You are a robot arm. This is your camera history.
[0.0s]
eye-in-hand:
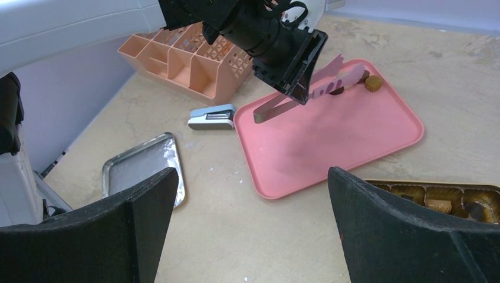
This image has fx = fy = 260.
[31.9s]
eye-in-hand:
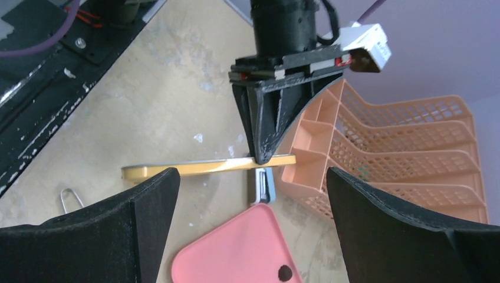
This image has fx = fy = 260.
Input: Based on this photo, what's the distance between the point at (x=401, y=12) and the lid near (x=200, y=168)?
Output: About 581mm
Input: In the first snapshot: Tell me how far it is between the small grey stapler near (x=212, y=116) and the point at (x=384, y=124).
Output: About 334mm
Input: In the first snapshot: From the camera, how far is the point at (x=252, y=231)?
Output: About 433mm
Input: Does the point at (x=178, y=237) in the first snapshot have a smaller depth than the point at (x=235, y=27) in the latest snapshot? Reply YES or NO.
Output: YES
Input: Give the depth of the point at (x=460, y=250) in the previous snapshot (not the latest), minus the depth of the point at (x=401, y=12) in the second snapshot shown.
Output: -503mm
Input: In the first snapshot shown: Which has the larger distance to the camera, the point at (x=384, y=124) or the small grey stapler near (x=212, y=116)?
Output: The small grey stapler near (x=212, y=116)
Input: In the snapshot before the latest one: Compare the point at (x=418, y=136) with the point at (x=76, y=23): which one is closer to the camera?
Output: The point at (x=76, y=23)
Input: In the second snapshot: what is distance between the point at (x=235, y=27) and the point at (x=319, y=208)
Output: About 456mm
